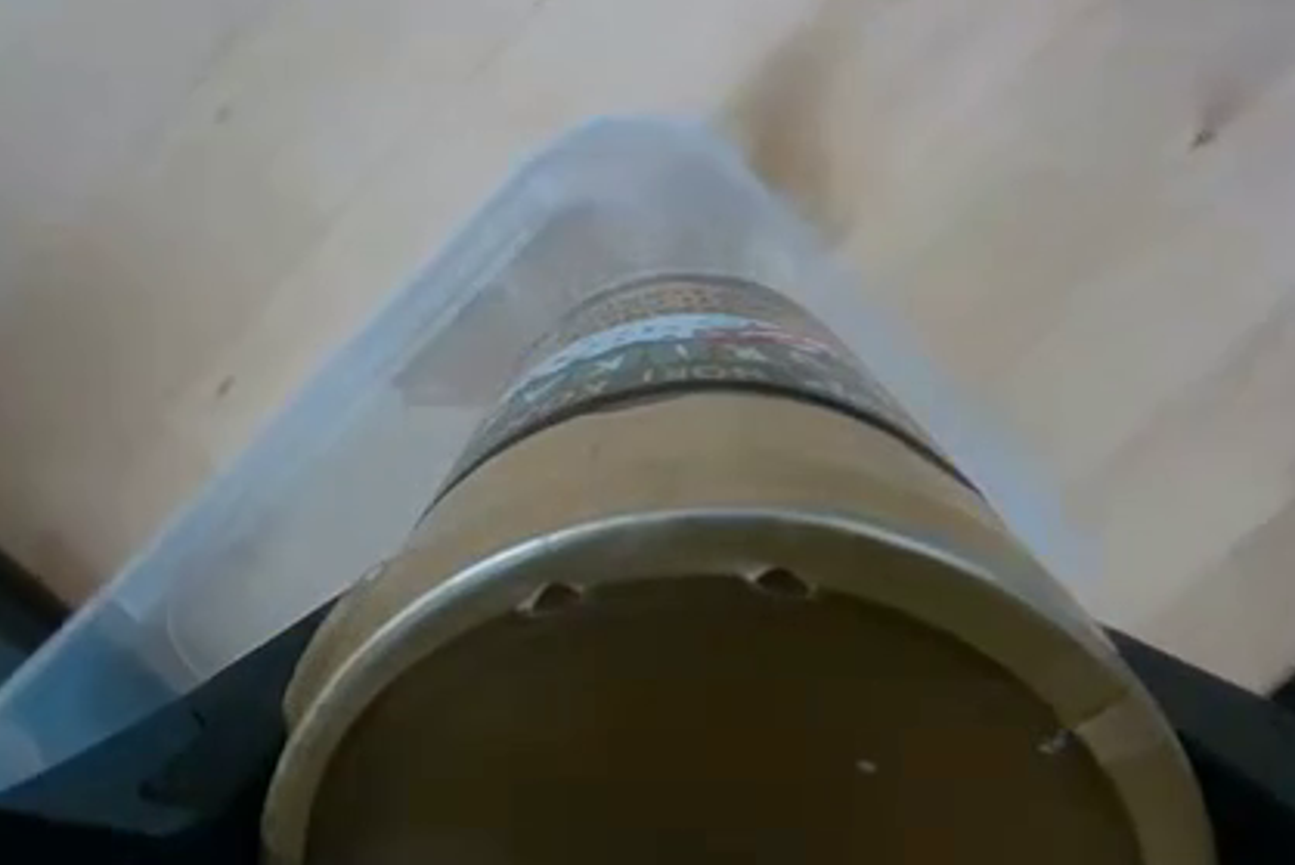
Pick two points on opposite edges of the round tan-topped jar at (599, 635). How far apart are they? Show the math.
Real size ~ 5.2 cm
Opposite edges: (317, 635), (1101, 635)
Apparent size = 1101 - 317 = 784 px
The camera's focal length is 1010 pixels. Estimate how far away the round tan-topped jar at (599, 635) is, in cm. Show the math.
Depth = focal length * real size / apparent size = 1010 * 5.2 / 784 = 6.7 cm
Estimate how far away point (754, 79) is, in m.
0.246
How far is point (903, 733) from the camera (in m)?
0.064
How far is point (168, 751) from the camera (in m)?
0.067
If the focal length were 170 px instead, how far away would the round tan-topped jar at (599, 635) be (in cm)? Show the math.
Depth = focal length * real size / apparent size = 170 * 5.2 / 784 = 1.1 cm
